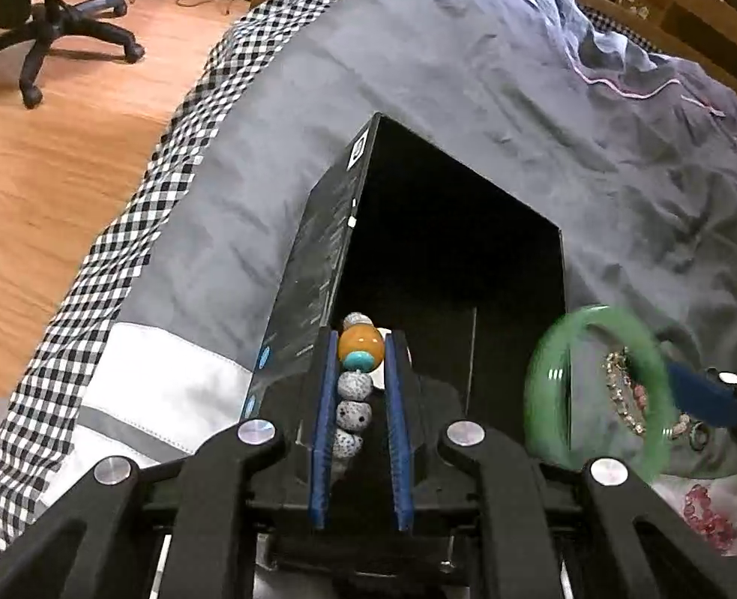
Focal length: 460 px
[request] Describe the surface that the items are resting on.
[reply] They are resting on grey fabric, like a bedspread, with a black-and-white checked edge.
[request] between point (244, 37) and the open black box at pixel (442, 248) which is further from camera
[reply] point (244, 37)
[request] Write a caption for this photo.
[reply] A gripper holds a string of speckled beads over an open black box, with other jewellery lying nearby.
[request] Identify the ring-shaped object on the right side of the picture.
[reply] It is a smooth green bangle.
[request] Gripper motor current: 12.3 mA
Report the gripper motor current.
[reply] The gripper motor current is 12.3 mA.
